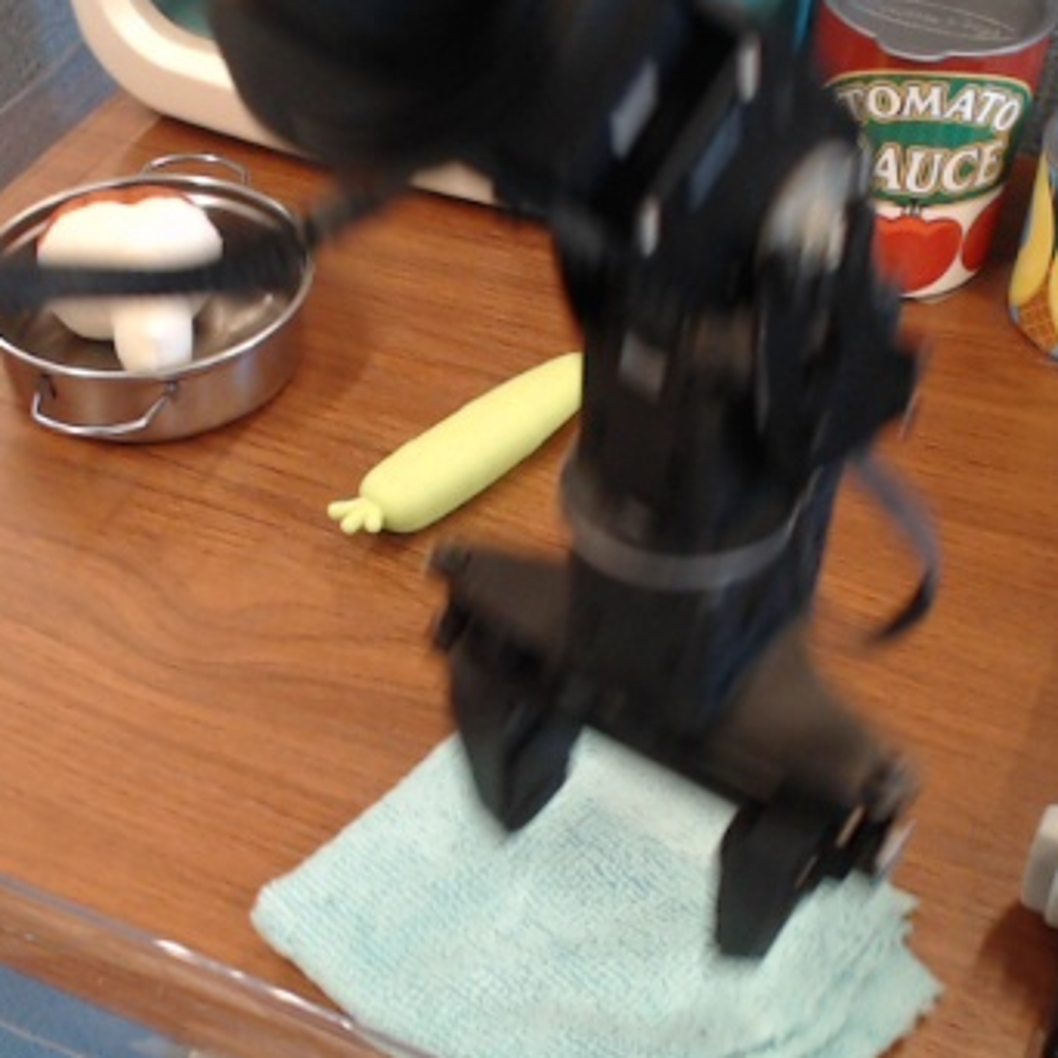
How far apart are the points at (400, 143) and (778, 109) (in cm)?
6.3
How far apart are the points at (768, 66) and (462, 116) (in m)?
0.05
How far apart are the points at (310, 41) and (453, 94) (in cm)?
1.7
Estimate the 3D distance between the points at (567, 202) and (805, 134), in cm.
3.7
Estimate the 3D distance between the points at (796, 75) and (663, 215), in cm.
2.6
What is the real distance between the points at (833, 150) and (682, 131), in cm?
3.2
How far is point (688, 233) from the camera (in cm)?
23.9
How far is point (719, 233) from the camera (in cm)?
24.4
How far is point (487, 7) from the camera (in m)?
0.19
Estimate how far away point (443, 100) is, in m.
0.19
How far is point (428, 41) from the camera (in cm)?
18.9
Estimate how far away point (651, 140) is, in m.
0.23
